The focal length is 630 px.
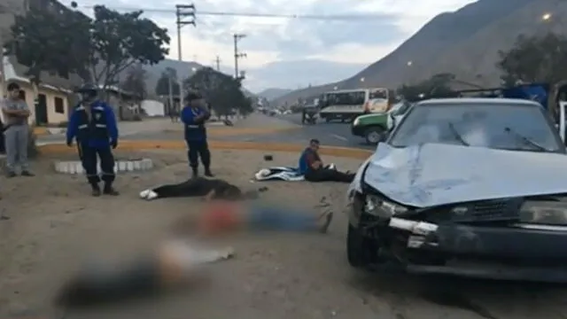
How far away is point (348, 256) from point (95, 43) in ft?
97.8

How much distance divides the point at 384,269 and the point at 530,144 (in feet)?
6.04

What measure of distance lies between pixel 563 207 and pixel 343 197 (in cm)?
468

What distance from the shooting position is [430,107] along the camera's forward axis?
599cm

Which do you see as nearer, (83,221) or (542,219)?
(542,219)

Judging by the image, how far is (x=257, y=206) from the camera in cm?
704

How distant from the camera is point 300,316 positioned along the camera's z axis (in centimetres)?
397

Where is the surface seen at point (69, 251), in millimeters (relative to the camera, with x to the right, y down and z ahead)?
(-1769, 758, 5242)

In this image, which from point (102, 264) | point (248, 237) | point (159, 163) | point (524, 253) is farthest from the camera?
point (159, 163)

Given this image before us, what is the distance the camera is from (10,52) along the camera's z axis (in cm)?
3341

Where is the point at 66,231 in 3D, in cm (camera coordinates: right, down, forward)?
(-211, 70, 614)

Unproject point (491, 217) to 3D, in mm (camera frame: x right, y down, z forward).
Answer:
(1294, 361, 3949)

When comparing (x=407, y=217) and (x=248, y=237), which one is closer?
(x=407, y=217)

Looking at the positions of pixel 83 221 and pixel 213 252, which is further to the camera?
pixel 83 221

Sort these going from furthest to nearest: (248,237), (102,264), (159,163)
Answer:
(159,163)
(248,237)
(102,264)

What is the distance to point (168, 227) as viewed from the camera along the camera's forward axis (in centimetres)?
587

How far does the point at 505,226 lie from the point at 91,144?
5.91 m

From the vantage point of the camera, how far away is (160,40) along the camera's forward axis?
107 feet

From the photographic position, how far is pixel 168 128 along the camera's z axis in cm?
3497

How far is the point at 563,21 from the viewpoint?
7538 cm

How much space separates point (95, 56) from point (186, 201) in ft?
89.9

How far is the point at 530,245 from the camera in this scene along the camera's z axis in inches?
152

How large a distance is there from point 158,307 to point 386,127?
16.7 metres
